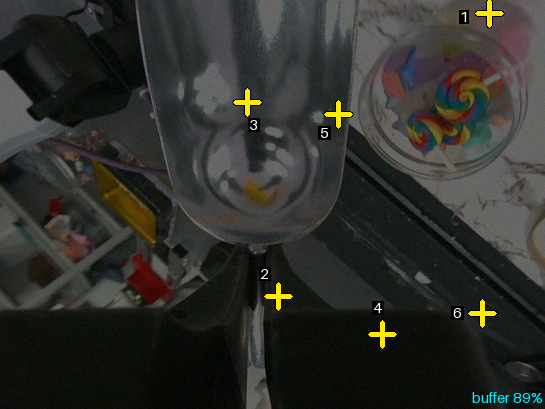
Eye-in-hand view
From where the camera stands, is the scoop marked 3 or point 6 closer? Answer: the scoop marked 3
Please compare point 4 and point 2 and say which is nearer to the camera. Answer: point 4
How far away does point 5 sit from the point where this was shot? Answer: 11.0 cm
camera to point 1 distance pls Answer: 17.7 cm
